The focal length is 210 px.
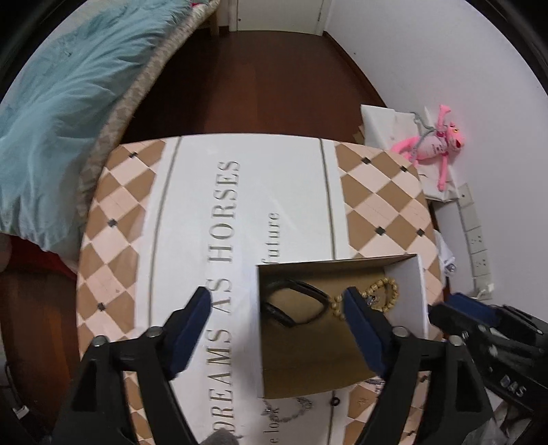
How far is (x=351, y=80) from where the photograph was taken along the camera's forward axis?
113.1cm

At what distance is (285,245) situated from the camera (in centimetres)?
25.3

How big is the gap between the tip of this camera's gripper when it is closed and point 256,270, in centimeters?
4.2

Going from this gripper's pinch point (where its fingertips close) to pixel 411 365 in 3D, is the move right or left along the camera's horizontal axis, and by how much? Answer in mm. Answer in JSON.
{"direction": "right", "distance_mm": 48}

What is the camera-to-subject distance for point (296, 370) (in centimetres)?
20.0

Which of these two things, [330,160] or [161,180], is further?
[330,160]

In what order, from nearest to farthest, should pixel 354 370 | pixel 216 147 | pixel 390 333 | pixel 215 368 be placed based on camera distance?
pixel 390 333 < pixel 354 370 < pixel 215 368 < pixel 216 147

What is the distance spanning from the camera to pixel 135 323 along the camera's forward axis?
0.203 meters

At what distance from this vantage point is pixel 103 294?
206mm

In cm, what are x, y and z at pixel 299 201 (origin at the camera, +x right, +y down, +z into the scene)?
(3.2, -4.1, 27.4)

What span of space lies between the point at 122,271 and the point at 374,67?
1.549 metres

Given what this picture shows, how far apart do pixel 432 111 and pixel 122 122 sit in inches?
43.91

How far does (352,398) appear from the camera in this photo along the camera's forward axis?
19.8 cm

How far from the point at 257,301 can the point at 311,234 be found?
0.127 m

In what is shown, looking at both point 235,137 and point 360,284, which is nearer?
point 360,284

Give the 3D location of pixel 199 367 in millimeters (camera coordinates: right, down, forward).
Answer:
(-88, 158, 197)

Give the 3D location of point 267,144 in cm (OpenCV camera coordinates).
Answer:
(-1.1, -13.4, 29.9)

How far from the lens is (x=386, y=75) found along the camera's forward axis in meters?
0.836

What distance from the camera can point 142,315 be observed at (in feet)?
0.682

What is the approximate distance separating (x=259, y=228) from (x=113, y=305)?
224 mm

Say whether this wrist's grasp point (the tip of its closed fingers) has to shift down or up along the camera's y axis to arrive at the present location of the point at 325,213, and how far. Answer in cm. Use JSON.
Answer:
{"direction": "up", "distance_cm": 6.1}

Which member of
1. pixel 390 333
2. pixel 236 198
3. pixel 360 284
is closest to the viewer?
pixel 390 333

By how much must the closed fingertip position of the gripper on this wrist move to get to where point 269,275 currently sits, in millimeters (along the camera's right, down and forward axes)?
(-6, 12, 96)

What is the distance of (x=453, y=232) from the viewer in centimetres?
62.7

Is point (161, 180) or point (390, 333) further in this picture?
point (161, 180)

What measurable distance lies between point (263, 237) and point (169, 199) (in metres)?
0.140
